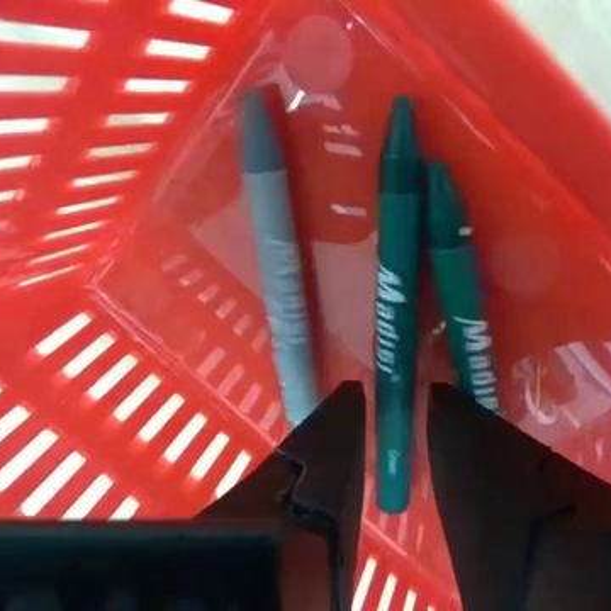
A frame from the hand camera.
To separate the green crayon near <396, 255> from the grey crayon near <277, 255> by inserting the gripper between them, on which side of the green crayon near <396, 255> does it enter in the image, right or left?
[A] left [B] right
A
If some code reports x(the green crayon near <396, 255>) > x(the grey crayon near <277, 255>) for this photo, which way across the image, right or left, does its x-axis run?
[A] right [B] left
A
